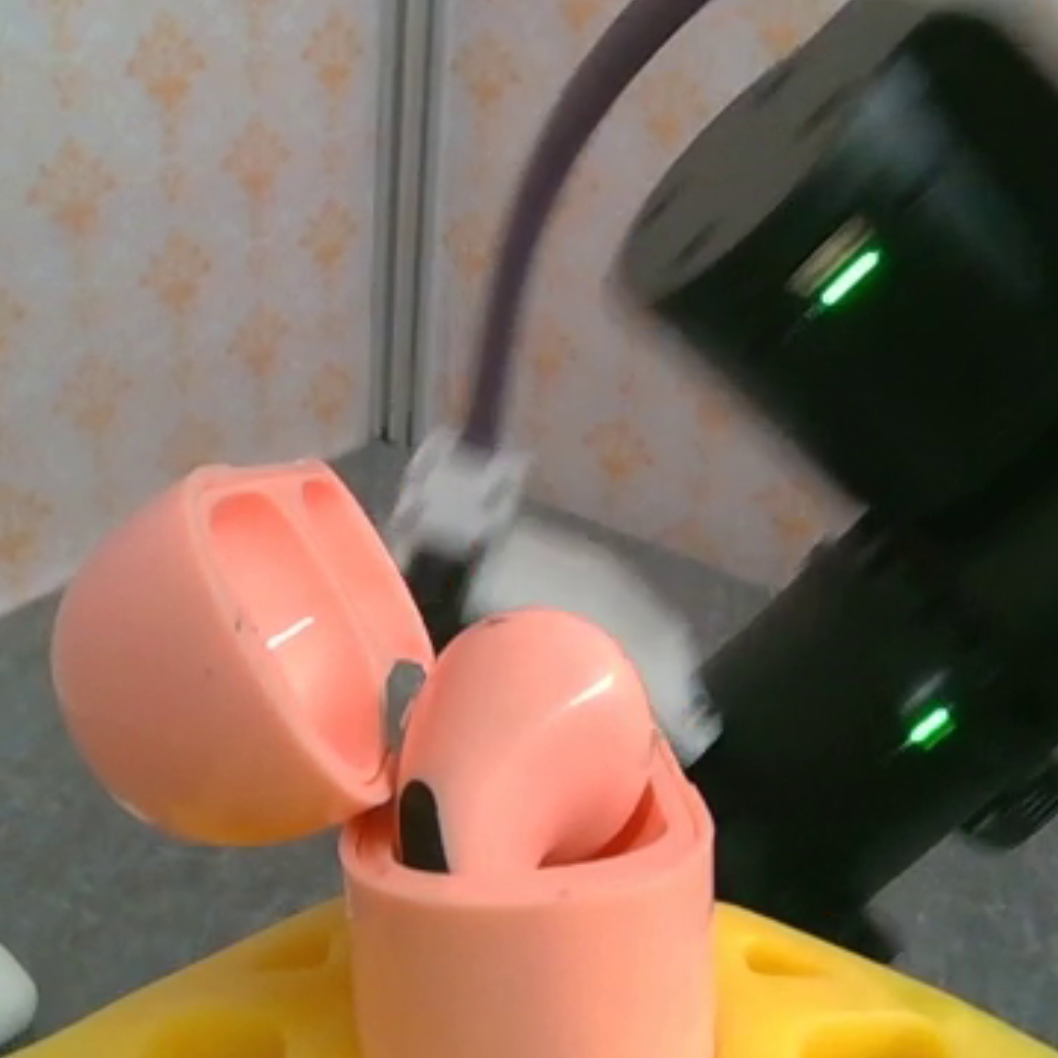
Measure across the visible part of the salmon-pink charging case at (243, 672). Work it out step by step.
Real size ≈ 2.0 cm
Edge pixels: (156, 497), (322, 828)
Size in the image = √((322 − 156)² + (828 − 497)²) = 370 px
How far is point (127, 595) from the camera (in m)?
0.059
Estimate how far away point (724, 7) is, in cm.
70.3
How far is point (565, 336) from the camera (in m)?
0.850
